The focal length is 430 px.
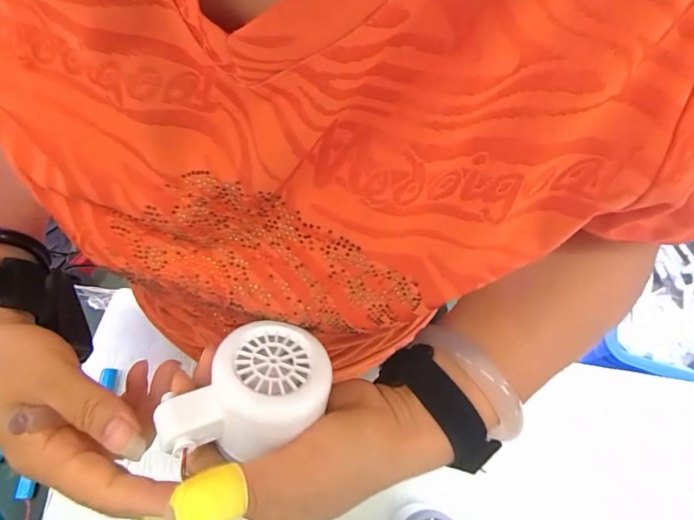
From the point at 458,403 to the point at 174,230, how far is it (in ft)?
0.58

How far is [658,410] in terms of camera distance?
0.56 meters

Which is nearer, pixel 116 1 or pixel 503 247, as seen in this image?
pixel 116 1

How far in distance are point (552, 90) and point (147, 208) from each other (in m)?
0.17

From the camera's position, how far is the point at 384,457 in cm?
20.8

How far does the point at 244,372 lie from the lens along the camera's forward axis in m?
0.20

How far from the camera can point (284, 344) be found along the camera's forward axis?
0.22m

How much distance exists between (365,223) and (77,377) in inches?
6.47

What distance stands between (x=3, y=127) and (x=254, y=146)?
135 mm

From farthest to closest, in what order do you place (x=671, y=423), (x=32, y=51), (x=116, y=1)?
1. (x=671, y=423)
2. (x=32, y=51)
3. (x=116, y=1)

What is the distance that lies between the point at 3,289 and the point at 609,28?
1.024 feet

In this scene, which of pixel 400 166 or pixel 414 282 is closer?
pixel 400 166

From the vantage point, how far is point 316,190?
179 millimetres

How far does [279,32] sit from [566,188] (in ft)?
0.39

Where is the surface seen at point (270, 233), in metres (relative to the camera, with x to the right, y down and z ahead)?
(-0.037, -0.013, 0.198)

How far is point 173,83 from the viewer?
0.16 m

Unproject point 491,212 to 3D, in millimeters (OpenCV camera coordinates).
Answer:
(54, -19, 170)

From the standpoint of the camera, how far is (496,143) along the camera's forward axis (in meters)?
0.16

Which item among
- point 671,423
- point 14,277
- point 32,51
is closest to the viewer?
point 32,51

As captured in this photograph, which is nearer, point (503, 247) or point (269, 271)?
point (503, 247)

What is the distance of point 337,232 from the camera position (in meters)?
0.18

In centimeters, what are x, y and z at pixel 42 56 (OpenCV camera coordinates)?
(-12.7, -8.5, 15.8)

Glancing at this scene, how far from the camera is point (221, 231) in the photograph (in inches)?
7.85
